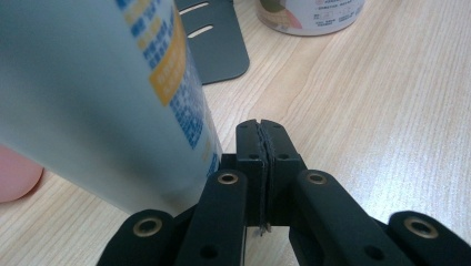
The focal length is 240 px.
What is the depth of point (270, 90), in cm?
17.0
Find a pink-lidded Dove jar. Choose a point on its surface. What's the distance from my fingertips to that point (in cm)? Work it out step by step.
Where the fingertips would meet: at (256, 149), depth ~ 11.4 cm
Pink-lidded Dove jar: at (307, 18), depth ~ 18.3 cm
Forward = object depth - fingertip depth = 18.3 - 11.4 = 6.9 cm
Right of the fingertips ~ 4.5 cm
Down from the fingertips ~ -9.5 cm
Total distance = sqrt(forward**2 + right**2 + down**2) = sqrt(6.9**2 + 4.5**2 + (-9.5)**2) = 12.6 cm
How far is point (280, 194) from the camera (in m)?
0.08
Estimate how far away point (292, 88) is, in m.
0.17
